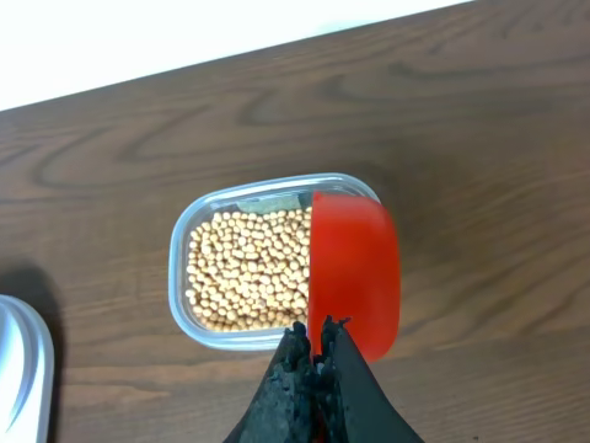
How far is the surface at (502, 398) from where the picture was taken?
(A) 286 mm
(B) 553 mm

(A)

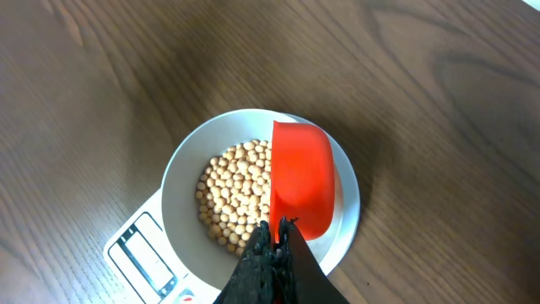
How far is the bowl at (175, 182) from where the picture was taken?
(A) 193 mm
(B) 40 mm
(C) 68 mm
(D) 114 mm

(A)

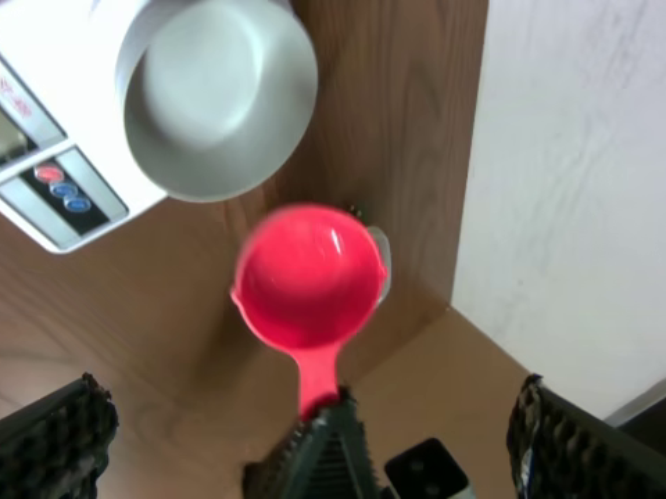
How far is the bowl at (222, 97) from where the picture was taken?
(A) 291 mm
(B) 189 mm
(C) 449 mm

(A)

